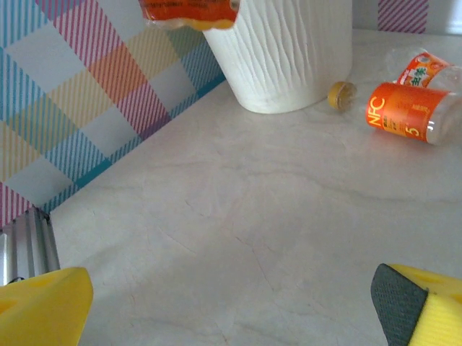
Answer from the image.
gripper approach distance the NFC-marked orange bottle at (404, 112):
25.0 cm
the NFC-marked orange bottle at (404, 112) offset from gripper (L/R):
Right: 19.8 cm
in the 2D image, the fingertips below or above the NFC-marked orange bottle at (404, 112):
Below
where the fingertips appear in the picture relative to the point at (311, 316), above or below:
Above
